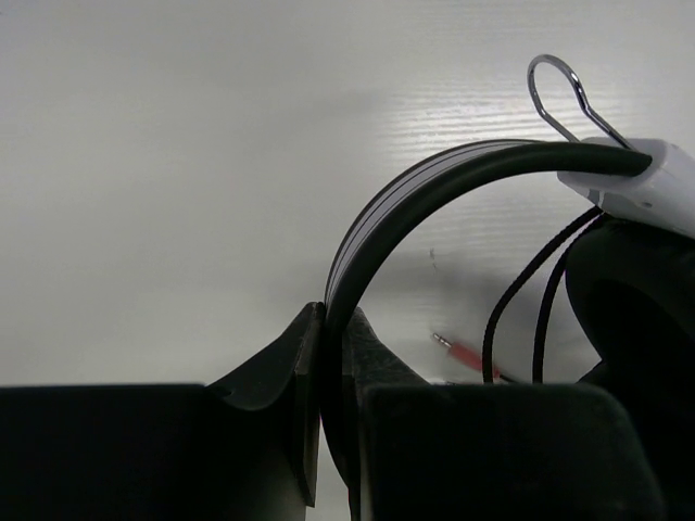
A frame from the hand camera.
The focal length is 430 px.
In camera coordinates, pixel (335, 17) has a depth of 26.2 centimetres.
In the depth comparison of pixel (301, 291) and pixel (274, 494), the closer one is pixel (274, 494).
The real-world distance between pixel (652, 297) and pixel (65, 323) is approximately 31.6 centimetres.
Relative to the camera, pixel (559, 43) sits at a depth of 25.7 centimetres.
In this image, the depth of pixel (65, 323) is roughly 27.3 centimetres.
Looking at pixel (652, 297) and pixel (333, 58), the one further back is pixel (333, 58).
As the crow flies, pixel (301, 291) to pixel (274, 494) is 20.4 centimetres.
